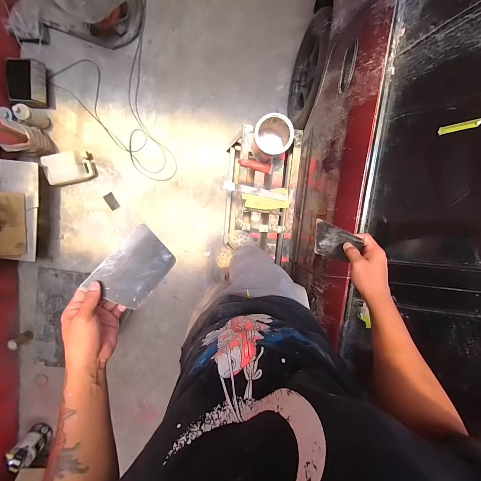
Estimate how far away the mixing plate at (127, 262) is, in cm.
42.4
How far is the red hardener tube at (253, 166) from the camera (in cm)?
122.2
